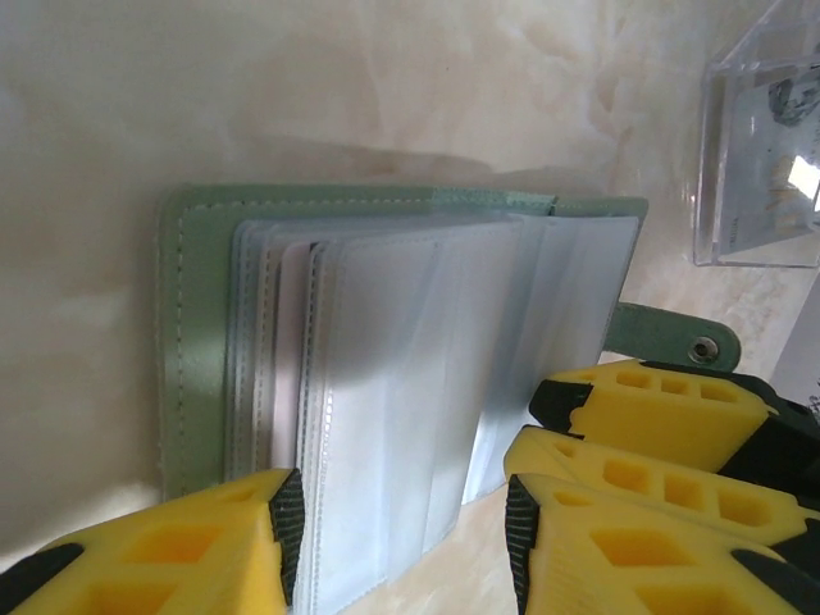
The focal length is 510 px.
how to center the jaws on the sage-green wallet? left or right, up or down, how much
[cm] left by 3.3, then up by 5.0
What forward distance along the tool axis separates the fingertips from the sage-green wallet? [cm] Leave out the unit. 1.0
